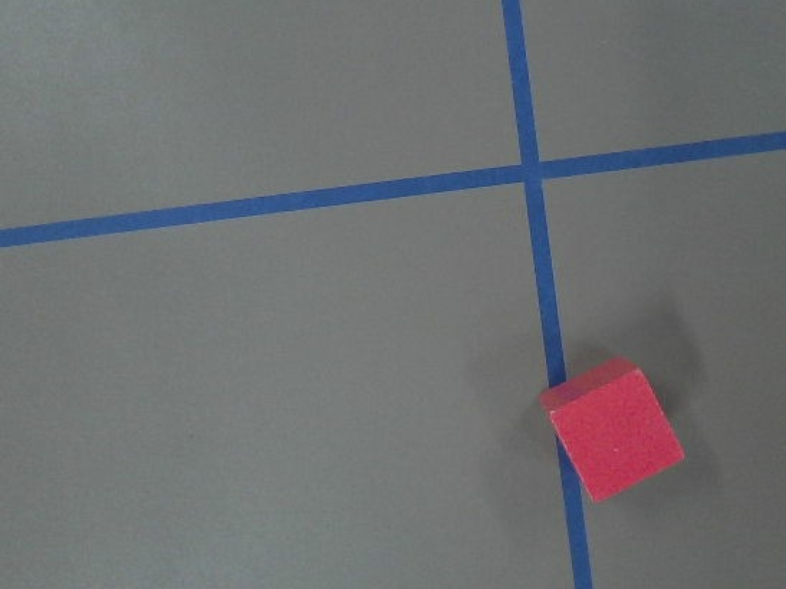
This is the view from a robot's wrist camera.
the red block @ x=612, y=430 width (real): 5.2 cm
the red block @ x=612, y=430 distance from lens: 33.3 cm
